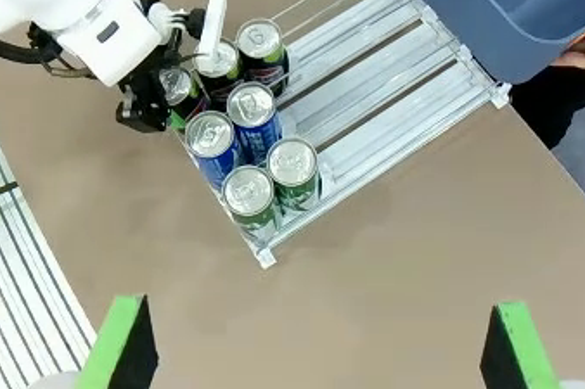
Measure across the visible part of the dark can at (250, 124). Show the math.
Actual size ≈ 4.4 cm
Edge pixels: (236, 130), (276, 114)
Apparent size = √((276 - 236)² + (130 - 114)²) = 43 px
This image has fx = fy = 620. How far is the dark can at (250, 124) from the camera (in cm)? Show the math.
Distance = focal length · actual size / apparent size = 620 · 4.4 / 43 = 63.4 cm
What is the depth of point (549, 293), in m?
0.699
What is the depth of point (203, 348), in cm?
69.5
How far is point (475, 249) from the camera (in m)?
0.722
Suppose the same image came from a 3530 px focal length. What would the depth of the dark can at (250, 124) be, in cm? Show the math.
Distance = focal length · actual size / apparent size = 3530 · 4.4 / 43 = 361.2 cm
